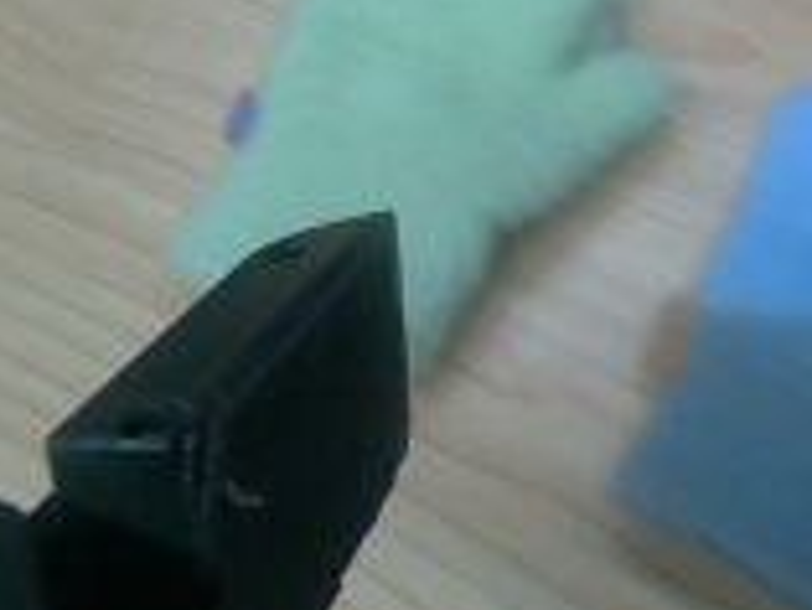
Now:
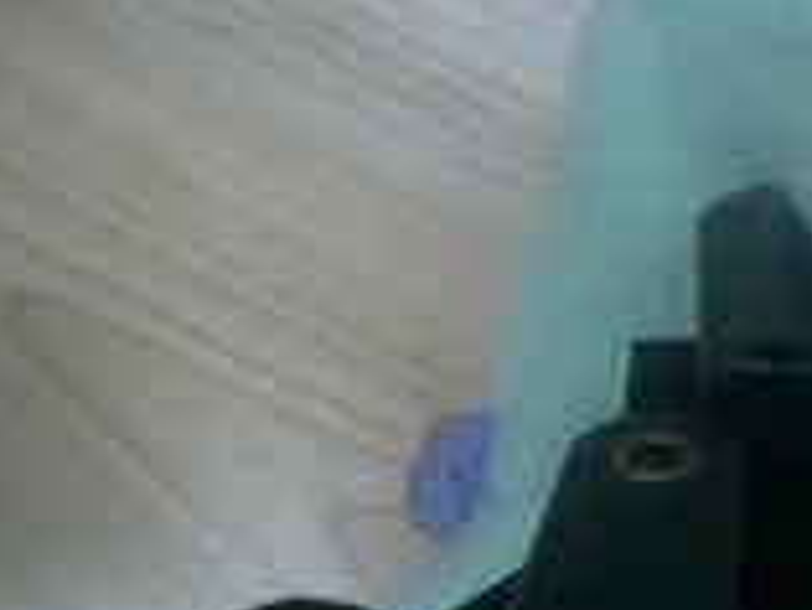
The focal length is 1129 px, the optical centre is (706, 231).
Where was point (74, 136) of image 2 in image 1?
out of view
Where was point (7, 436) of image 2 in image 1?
out of view
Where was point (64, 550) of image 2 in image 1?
out of view
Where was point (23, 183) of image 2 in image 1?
out of view
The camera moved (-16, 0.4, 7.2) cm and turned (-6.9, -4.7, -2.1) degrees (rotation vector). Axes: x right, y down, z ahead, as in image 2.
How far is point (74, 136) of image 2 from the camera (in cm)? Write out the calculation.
Match in image 1: out of view, so can't triangulate
Depth by eye ~ 16.9 cm
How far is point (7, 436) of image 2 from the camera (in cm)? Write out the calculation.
Match in image 1: out of view, so can't triangulate
Depth by eye ~ 15.3 cm
